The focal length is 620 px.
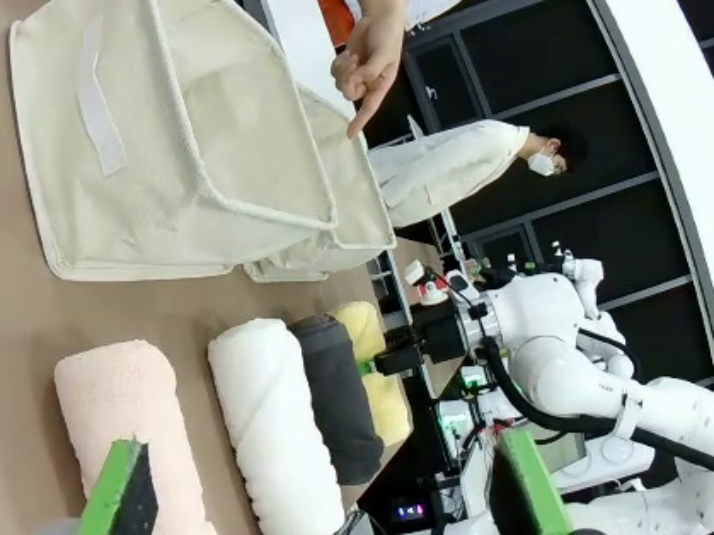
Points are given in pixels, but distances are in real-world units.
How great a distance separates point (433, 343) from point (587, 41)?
3.707 m

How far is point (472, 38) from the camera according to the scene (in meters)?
4.012

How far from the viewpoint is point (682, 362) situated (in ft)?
12.806

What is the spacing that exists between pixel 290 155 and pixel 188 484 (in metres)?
0.381

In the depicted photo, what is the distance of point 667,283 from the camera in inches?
153.34

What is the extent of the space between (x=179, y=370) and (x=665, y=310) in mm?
4111

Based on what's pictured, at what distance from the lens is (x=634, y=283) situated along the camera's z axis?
3959 millimetres

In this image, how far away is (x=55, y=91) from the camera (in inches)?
15.35

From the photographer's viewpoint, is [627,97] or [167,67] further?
[627,97]

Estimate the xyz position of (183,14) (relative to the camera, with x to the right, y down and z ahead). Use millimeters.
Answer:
(-153, -229, 510)

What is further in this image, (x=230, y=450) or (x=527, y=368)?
(x=527, y=368)

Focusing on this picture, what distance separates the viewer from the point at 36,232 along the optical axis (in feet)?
1.268

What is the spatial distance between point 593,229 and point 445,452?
2.545 meters

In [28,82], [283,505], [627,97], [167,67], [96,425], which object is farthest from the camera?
[627,97]

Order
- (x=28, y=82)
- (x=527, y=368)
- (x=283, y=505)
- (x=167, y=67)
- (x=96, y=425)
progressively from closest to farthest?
1. (x=96, y=425)
2. (x=167, y=67)
3. (x=28, y=82)
4. (x=283, y=505)
5. (x=527, y=368)

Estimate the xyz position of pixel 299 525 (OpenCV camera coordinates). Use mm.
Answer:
(-49, 228, 512)

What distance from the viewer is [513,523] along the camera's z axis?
0.413ft

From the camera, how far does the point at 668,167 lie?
12.255 feet

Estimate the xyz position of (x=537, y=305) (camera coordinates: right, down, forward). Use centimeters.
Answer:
(24.9, 5.2, 82.7)

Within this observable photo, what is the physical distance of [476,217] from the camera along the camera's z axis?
4197mm

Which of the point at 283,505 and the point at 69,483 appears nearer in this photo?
the point at 69,483

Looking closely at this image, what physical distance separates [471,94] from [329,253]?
3.630 meters

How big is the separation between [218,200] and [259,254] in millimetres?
207
